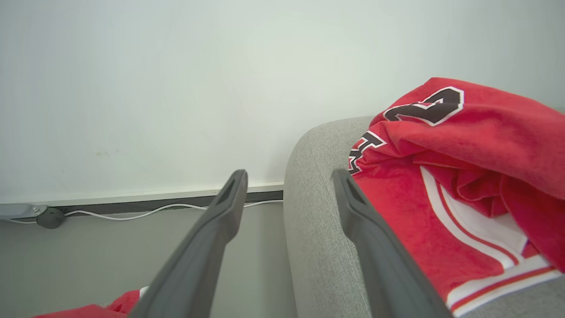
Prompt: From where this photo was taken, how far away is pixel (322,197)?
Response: 244 millimeters

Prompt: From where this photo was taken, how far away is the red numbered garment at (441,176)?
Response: 177 millimeters

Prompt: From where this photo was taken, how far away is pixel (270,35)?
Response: 383 millimeters

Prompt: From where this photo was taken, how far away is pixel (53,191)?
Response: 524 millimeters

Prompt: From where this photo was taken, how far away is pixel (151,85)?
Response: 412 millimeters

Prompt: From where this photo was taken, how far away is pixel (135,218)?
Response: 561 millimeters

